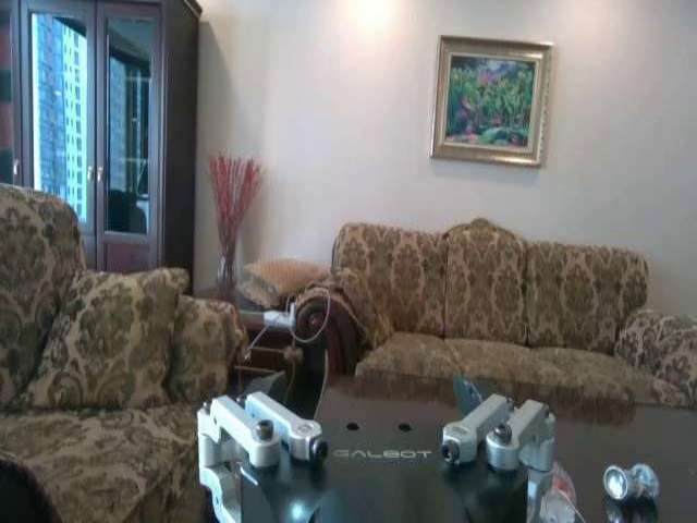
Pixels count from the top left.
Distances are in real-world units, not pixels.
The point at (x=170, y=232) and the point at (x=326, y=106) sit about 1.31 metres from each other.
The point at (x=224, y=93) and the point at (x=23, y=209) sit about 1.72 metres from each other.
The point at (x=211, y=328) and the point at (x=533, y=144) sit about 2.37 metres from each other.
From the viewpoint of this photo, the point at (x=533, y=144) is 2.57 metres away.
